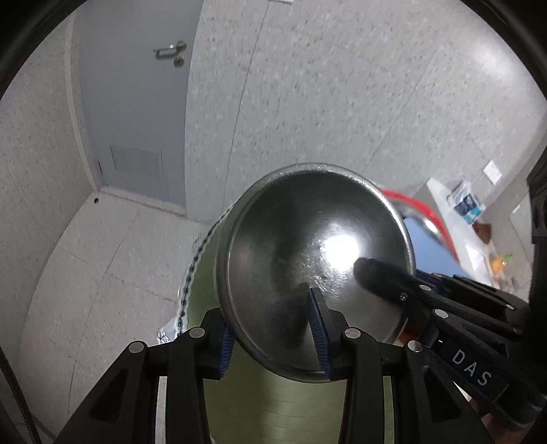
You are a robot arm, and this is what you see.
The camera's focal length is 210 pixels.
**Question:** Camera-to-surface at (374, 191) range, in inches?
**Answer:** 5.7 inches

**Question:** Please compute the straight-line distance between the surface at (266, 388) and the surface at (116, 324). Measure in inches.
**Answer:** 45.9 inches

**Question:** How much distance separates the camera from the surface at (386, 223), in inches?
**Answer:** 5.9 inches

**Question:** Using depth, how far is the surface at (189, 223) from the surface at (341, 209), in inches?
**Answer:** 54.5 inches

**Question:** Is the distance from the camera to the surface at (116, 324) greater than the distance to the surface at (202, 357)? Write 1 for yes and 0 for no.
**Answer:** 1

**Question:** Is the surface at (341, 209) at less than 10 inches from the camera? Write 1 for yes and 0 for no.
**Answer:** 1

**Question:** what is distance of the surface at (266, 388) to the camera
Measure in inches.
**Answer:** 7.3 inches

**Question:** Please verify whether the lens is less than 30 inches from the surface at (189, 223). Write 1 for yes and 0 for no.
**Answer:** 0

